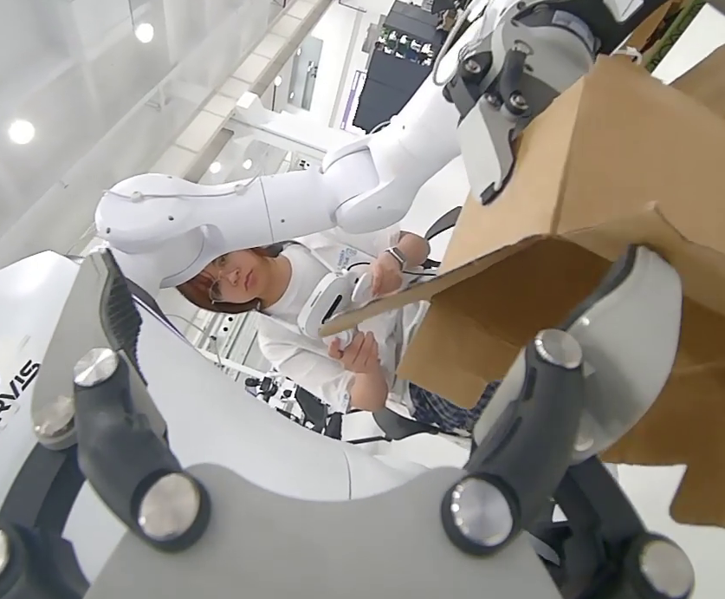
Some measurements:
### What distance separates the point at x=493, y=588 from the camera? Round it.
0.06 metres.

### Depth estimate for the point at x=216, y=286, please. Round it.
0.86 metres.

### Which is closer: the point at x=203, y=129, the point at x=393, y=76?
The point at x=393, y=76.

